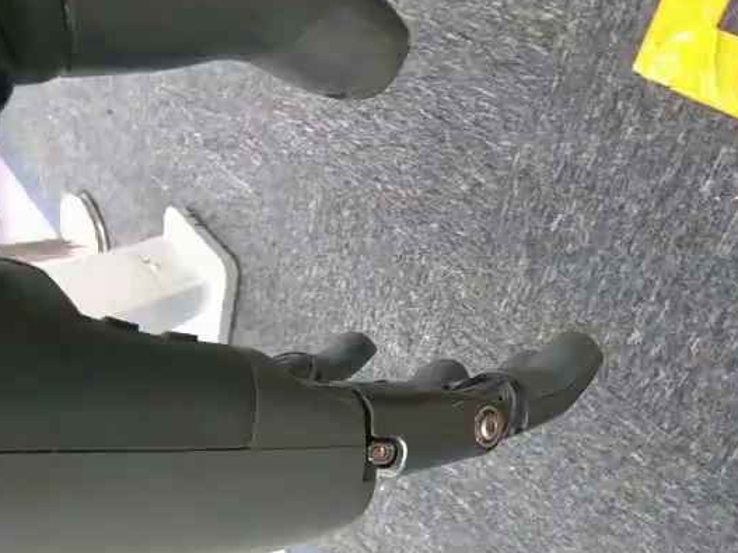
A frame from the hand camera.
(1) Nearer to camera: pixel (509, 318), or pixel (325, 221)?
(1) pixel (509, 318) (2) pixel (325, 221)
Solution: (1)
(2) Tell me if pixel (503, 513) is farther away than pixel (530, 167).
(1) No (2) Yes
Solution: (2)
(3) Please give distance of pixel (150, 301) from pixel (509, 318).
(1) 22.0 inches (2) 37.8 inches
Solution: (2)
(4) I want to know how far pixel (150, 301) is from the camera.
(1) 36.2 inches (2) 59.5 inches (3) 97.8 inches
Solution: (2)
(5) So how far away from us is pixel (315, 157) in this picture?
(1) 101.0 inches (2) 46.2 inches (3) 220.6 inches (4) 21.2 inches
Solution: (2)
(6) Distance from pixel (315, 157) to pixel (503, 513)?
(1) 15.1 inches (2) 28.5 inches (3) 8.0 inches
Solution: (2)
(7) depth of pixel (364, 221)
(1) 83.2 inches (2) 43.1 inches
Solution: (2)
